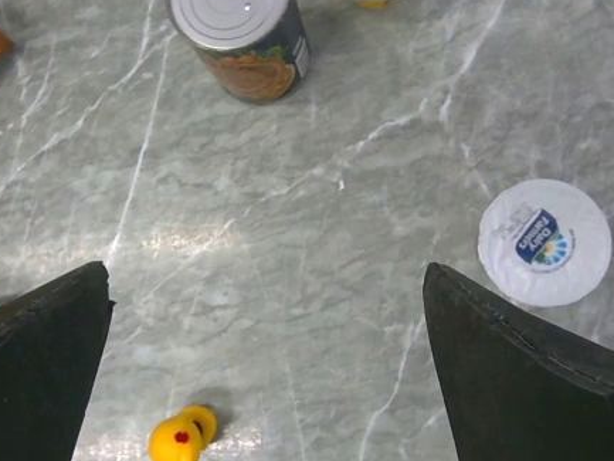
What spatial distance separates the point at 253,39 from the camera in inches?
12.17

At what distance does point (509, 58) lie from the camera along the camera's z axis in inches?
15.69

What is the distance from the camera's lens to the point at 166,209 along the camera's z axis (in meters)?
0.42

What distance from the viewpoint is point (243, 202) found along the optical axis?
1.352 ft

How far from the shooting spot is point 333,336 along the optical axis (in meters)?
0.40

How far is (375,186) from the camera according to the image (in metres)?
0.40

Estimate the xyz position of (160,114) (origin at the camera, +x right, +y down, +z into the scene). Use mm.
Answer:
(-114, -90, 424)

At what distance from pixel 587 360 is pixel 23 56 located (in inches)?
18.88

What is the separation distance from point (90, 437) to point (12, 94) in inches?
10.98

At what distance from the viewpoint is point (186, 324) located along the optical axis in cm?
41.0

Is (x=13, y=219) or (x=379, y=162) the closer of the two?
(x=379, y=162)

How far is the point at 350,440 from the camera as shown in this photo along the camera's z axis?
1.285ft

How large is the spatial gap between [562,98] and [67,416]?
0.38 metres

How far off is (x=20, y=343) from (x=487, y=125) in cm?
36.1

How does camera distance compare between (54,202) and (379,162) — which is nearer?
(379,162)

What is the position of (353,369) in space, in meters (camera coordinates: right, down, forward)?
(0.032, 0.097, 0.395)

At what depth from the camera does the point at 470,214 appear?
39.4 cm

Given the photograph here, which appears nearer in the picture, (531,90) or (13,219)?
(531,90)

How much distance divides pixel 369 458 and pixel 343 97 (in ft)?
0.84

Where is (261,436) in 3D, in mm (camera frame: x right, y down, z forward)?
(-33, 145, 398)

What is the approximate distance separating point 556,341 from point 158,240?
35.8 cm
